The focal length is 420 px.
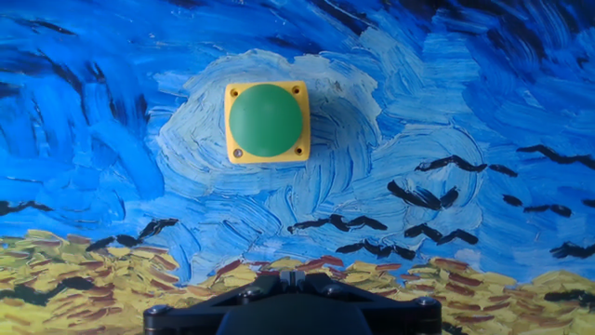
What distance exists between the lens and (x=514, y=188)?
1.406 ft

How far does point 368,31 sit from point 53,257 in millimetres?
390

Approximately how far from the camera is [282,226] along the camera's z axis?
1.398 ft

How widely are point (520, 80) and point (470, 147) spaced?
85 millimetres

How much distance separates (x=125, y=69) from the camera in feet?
1.397

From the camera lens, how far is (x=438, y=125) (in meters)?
0.429

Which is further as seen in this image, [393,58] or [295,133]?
[393,58]

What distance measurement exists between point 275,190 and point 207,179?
7.0 centimetres

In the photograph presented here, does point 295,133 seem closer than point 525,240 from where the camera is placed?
Yes

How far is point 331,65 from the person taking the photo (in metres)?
0.429

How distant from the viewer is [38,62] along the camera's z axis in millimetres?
425

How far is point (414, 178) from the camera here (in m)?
0.428

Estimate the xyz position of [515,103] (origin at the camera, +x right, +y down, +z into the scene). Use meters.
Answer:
(0.219, -0.061, 0.429)

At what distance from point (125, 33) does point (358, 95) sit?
0.244 meters

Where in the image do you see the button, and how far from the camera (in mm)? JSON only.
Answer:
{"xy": [268, 121], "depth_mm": 340}

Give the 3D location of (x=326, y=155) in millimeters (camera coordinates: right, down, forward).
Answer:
(27, -8, 428)

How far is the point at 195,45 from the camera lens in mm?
427
